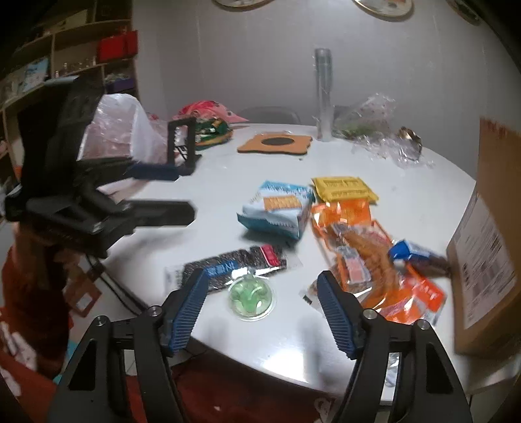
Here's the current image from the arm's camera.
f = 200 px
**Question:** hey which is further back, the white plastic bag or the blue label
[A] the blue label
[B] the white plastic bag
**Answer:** B

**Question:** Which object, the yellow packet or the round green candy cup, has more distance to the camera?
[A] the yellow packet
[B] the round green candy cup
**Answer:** A

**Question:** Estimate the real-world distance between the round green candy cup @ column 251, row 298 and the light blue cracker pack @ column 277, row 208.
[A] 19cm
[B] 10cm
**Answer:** B

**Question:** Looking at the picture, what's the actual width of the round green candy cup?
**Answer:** 4cm

